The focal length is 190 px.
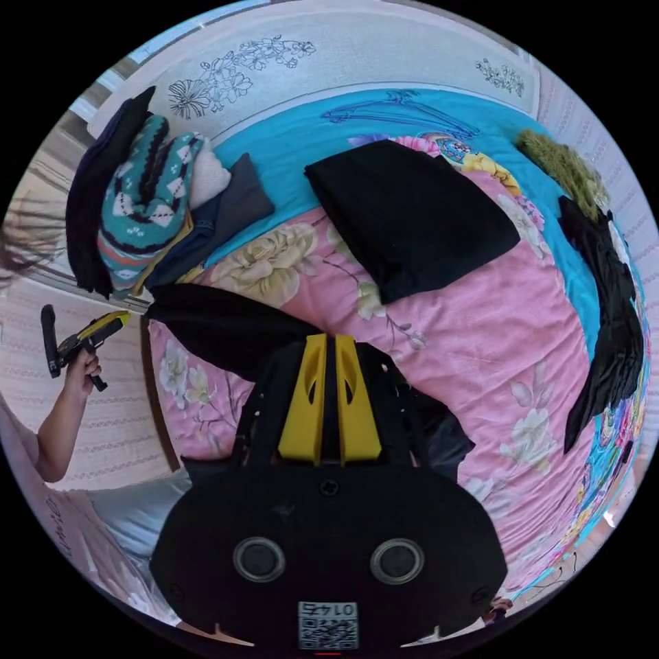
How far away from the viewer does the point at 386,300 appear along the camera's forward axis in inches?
9.87

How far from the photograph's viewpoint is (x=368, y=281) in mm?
266

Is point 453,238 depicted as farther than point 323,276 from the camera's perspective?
No

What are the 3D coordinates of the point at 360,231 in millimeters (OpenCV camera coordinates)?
(38, -137, 226)

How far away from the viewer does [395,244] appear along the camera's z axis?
0.211 meters

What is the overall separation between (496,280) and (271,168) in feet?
1.698

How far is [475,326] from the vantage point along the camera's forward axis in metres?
0.224

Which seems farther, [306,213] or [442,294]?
[306,213]

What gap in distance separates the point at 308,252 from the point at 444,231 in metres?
0.207

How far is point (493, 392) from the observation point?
208 millimetres

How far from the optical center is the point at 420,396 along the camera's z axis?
22.8cm

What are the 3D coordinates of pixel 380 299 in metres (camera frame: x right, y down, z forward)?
(0.069, -0.052, 0.258)

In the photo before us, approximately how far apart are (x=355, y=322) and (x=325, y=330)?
4.4 centimetres

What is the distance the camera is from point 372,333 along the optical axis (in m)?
0.255

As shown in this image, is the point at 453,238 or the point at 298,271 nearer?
the point at 453,238

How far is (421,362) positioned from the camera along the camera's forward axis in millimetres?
237

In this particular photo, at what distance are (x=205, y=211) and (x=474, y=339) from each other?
0.525m

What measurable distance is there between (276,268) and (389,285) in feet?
0.606

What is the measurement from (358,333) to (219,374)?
0.233 m

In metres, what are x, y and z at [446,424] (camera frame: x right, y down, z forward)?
(0.144, 0.109, 0.199)

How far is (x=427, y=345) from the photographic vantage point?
0.238m
